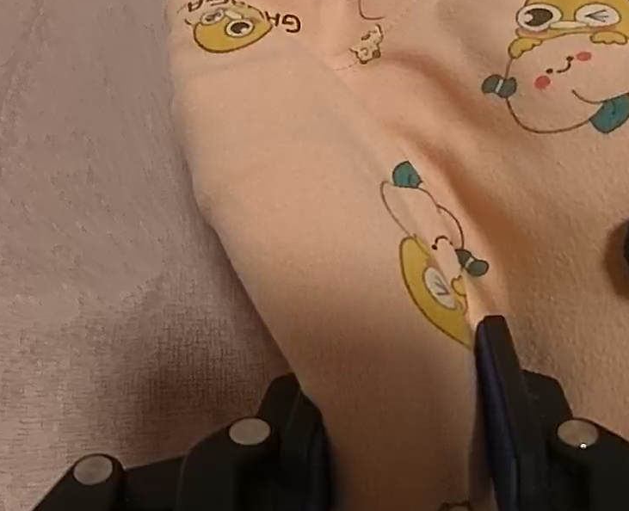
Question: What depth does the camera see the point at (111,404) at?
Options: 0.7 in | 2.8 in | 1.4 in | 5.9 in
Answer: 5.9 in

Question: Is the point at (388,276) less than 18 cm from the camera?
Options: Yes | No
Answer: Yes

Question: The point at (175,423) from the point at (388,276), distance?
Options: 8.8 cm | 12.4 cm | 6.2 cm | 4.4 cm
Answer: 8.8 cm

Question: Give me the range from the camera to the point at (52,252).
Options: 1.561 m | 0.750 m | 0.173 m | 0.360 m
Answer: 0.173 m

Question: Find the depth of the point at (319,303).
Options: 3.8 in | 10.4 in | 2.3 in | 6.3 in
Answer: 3.8 in

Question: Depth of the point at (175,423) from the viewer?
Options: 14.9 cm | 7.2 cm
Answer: 14.9 cm

